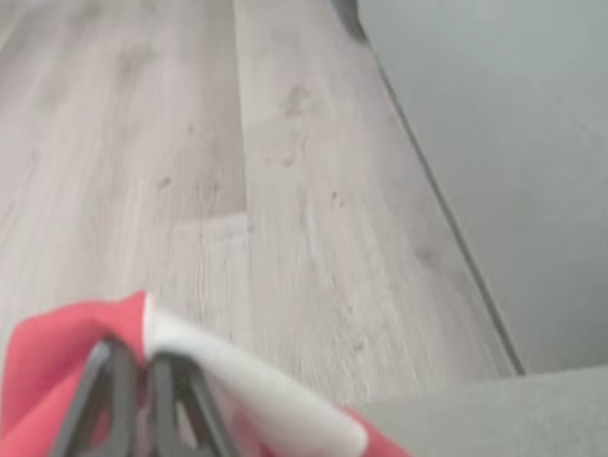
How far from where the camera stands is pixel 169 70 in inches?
68.56

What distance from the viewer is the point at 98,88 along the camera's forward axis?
1.724 m

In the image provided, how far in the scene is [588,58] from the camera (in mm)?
681

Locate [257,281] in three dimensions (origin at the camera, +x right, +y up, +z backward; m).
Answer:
(-0.069, -0.078, -1.058)

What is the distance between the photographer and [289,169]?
129.9 cm

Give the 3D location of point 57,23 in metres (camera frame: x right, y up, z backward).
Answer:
(-0.783, 0.661, -2.210)

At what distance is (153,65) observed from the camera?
177.2cm

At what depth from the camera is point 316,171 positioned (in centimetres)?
128.0

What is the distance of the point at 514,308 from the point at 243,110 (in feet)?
2.917

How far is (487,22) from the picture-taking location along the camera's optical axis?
0.831 m

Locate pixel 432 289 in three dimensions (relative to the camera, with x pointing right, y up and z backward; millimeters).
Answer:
(168, -85, -1009)

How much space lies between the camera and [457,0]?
91.4cm

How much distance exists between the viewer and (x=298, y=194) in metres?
1.226

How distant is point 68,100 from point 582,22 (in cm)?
127.6

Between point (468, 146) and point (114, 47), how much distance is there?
4.454 ft
